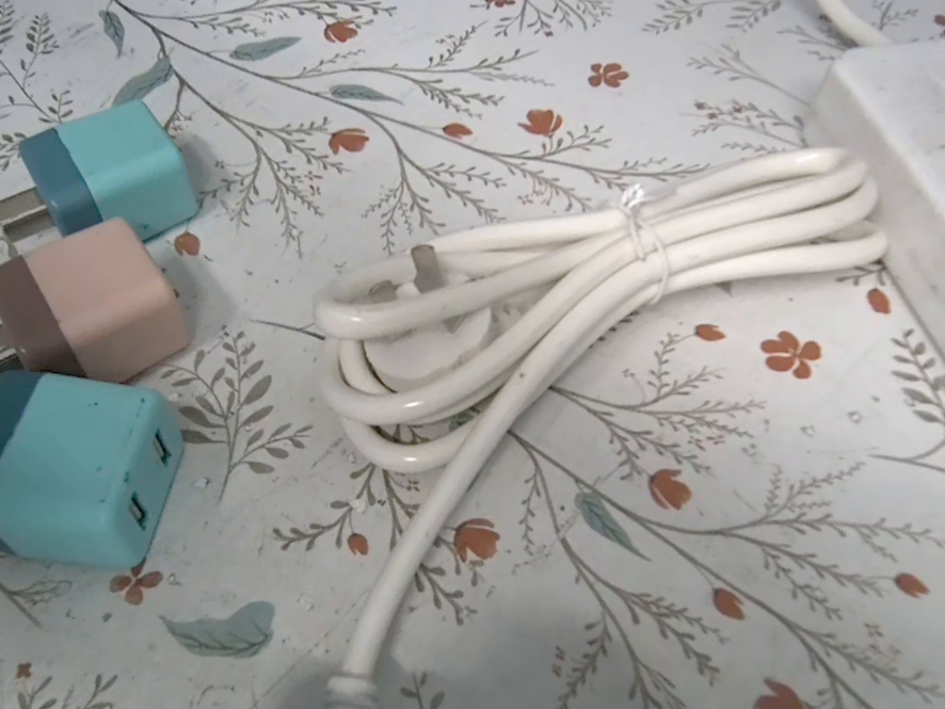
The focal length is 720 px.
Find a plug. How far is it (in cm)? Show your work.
Position in the image: (54, 486)
Edges: (39, 559), (66, 377)
Size in the image = sqrt((66 - 39)^2 + (559 - 377)^2) = 184 px
True size: about 4.3 cm
Distance from the camera = focal length * true size / size in the image = 720 * 4.3 / 184 = 16.8 cm
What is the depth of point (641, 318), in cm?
22.2
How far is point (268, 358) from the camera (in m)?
0.22
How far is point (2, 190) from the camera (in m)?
0.27
